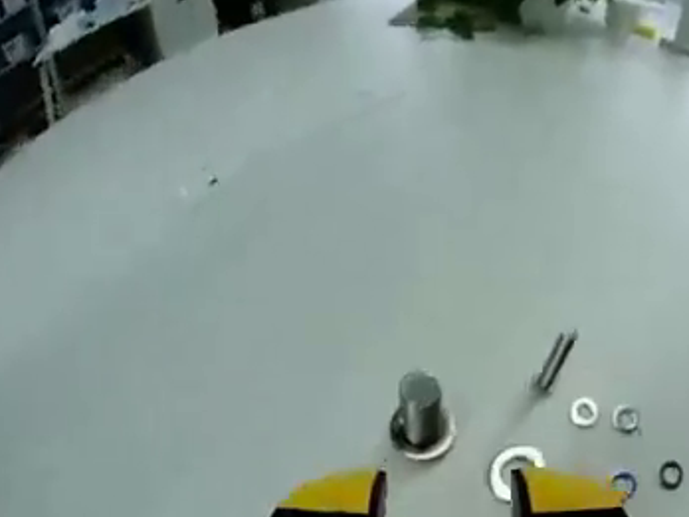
Given the white table seen at column 218, row 298 and the slim metal rod seen at column 555, row 361, return the one farther from the camera.
Answer: In this photo, of the white table seen at column 218, row 298 and the slim metal rod seen at column 555, row 361, the more distant one is the white table.
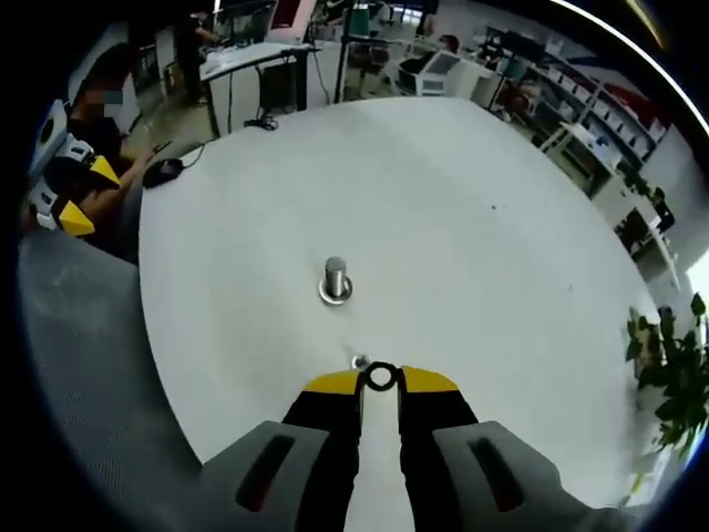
Given the spot at pixel column 290, row 163 and the spot at pixel column 415, row 145, return the one farther from the camera.
Answer: In this photo, of the spot at pixel column 290, row 163 and the spot at pixel column 415, row 145, the more distant one is the spot at pixel column 415, row 145.
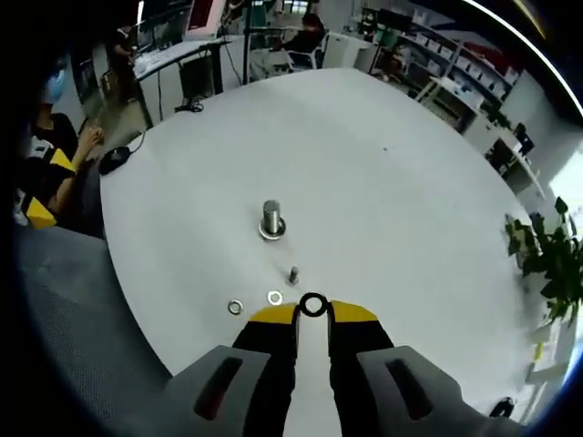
Given the white table seen at column 383, row 183 and the dark washer seen at column 314, row 305, return the one farther from the camera.
Answer: In this photo, of the white table seen at column 383, row 183 and the dark washer seen at column 314, row 305, the more distant one is the white table.
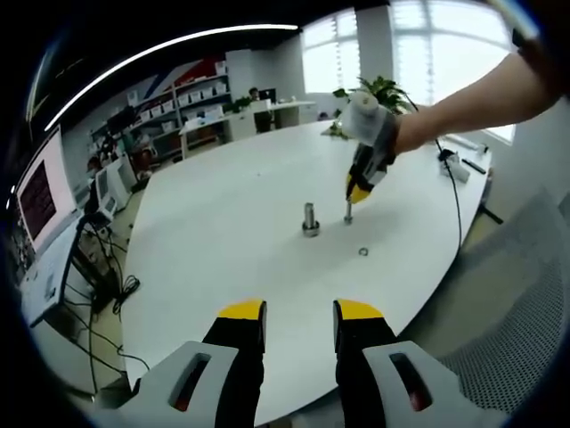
Given the spot at pixel column 212, row 107 and the spot at pixel column 443, row 218, return the one farther from the camera.
Answer: In this photo, of the spot at pixel column 212, row 107 and the spot at pixel column 443, row 218, the more distant one is the spot at pixel column 212, row 107.
